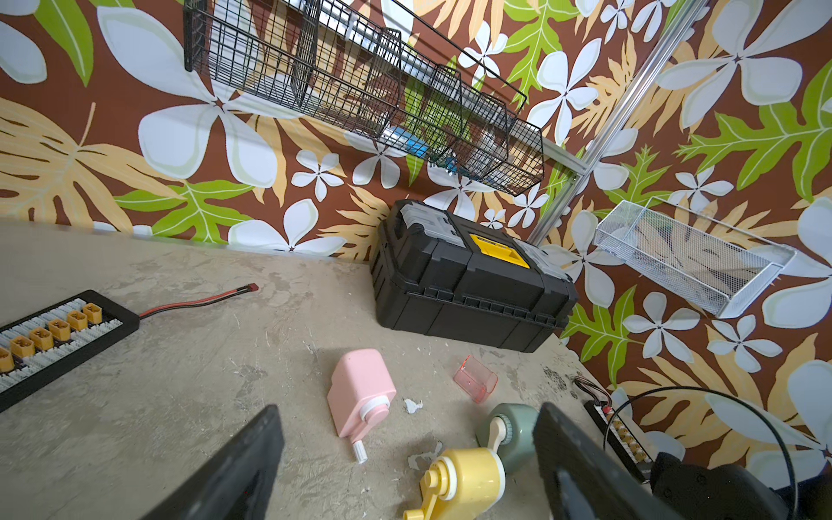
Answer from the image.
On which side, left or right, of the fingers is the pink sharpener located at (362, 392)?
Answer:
left
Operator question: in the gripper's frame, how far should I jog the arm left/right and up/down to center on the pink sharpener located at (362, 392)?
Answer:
0.056 meters left, 0.185 meters down
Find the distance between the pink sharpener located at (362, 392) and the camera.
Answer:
0.323 meters
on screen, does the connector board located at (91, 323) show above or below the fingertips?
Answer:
above
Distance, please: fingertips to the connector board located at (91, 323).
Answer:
0.416 meters
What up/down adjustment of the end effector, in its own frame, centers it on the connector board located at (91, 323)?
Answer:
0.118 meters down
